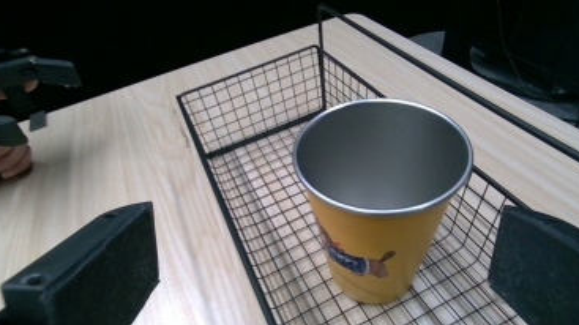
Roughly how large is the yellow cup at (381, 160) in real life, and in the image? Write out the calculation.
Actual size ≈ 10.2 cm
Opposite edges: (327, 259), (413, 103)
Apparent size = sqrt((413 - 327)^2 + (259 - 103)^2) = 178 px
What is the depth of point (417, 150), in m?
0.20
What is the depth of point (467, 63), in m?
1.42
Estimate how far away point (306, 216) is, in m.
0.29
